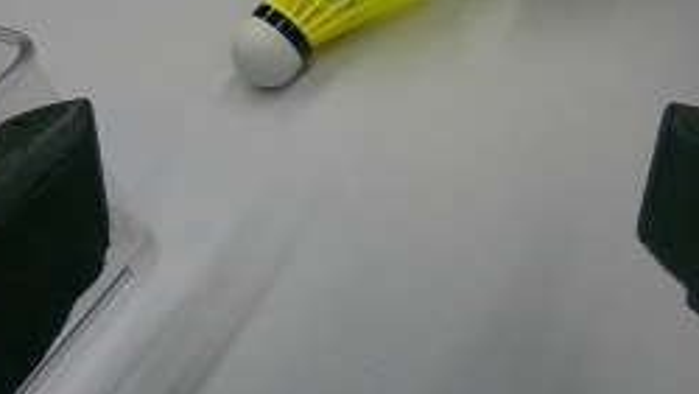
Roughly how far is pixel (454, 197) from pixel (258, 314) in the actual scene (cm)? 6.7 cm
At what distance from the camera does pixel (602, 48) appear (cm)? 21.2 cm
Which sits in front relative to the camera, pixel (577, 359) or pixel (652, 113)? Pixel (577, 359)
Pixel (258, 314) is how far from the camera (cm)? 16.9 cm
